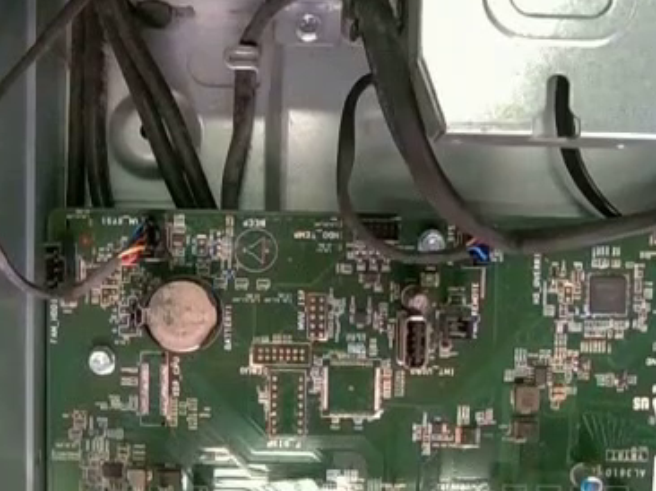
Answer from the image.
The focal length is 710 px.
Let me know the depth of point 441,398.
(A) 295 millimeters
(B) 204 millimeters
B
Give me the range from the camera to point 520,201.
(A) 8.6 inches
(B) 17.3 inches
A
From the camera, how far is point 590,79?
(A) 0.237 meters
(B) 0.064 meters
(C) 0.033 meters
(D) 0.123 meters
D
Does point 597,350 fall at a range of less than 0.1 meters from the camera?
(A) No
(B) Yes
A
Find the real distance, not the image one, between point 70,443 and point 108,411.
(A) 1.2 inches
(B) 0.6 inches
B
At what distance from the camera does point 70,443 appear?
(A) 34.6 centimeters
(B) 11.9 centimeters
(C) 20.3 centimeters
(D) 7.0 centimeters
C
